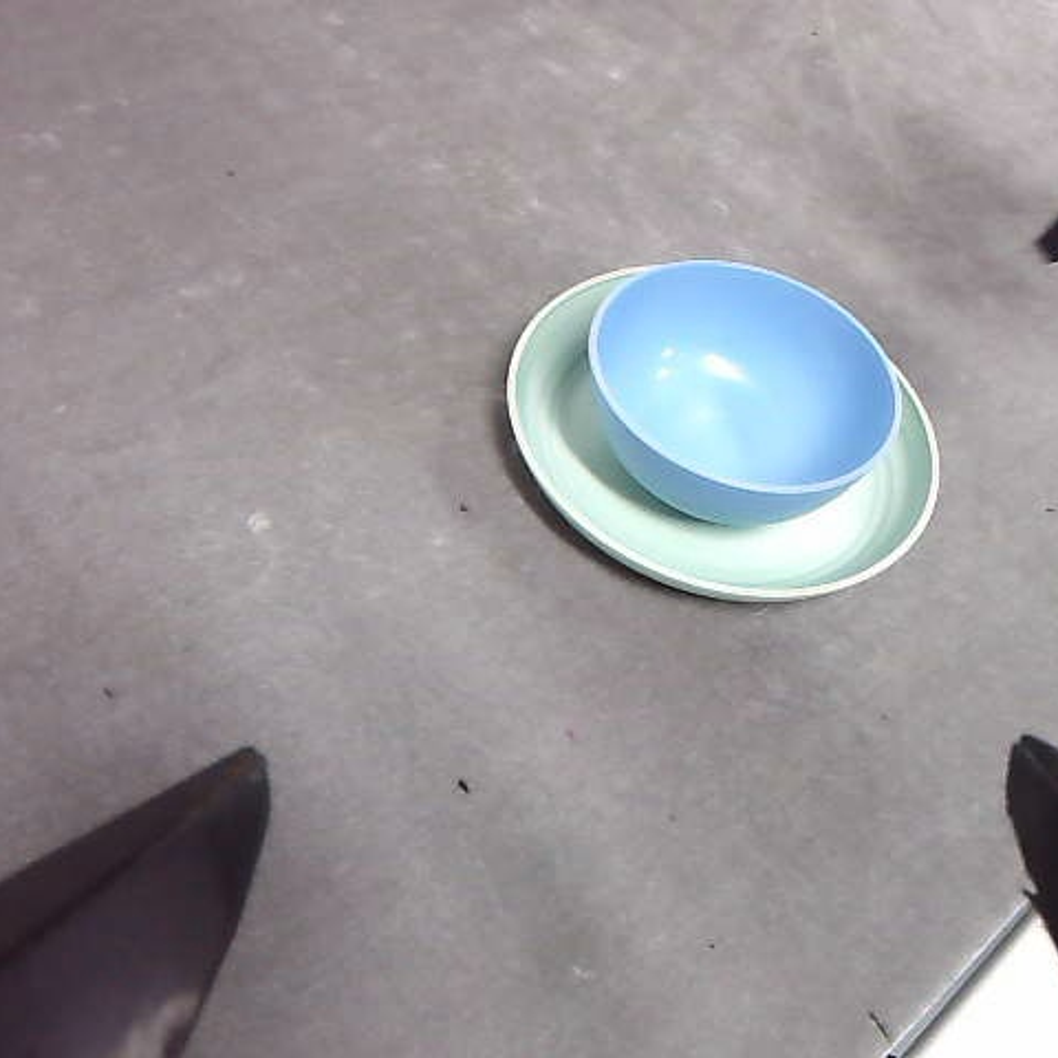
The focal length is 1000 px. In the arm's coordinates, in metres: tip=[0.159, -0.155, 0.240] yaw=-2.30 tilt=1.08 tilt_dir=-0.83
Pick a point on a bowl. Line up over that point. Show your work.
Bowl: pixel (739, 389)
Where the gripper would land: below the image
Gap right in the image ≈ 0.081 m
Gap up in the image ≈ 0.307 m
Image right, in the arm's axes = (cos(yaw), sin(yaw)) = (cos(-2.30), sin(-2.30)) = (-0.666, -0.746)
Image up, in the arm's axes = (-sin(yaw), cos(yaw)) = (0.746, -0.666)
Move = gap right * image right + gap up * image up = 0.081 * (-0.666, -0.746) + 0.307 * (0.746, -0.666) = (0.175, -0.265) m
Target = tip + move = (0.159, -0.155) + (0.175, -0.265) = (0.334, -0.420) m
Distance to move = sqrt(0.175^2 + (-0.265)^2) = 0.318 m
Lined up before the move (within 0.02 m)? 0.318 >= 0.02, so no
